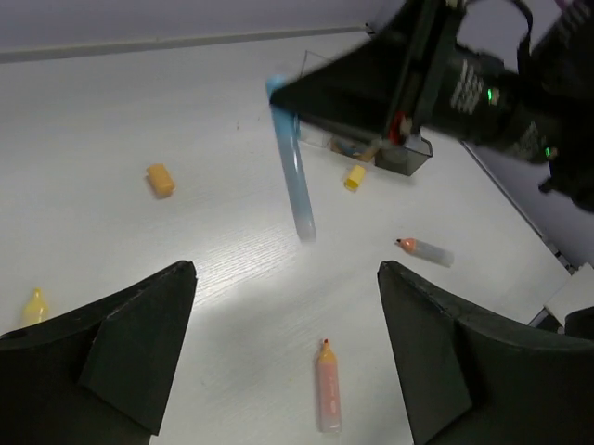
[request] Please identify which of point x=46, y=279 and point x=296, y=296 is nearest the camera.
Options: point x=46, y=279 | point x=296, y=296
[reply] point x=46, y=279
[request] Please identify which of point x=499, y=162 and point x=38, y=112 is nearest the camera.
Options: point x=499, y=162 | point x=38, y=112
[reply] point x=38, y=112
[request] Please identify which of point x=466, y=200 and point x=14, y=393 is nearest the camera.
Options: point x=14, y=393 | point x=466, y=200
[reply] point x=14, y=393
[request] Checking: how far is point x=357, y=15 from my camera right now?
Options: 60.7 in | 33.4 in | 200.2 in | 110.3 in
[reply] 33.4 in
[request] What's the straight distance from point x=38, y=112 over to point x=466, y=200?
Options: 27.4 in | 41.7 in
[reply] 27.4 in
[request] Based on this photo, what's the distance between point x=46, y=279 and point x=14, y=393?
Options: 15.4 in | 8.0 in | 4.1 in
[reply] 15.4 in
